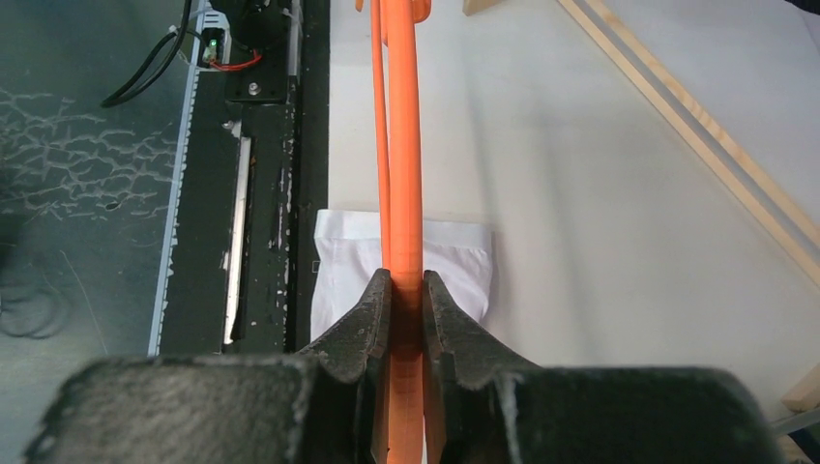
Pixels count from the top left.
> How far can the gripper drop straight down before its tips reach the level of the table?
27.6 centimetres
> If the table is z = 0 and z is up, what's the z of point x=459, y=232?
2.3 centimetres
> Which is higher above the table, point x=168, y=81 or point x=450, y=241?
point x=450, y=241
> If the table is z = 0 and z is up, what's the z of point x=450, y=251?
3.0 centimetres
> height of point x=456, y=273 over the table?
3.2 centimetres
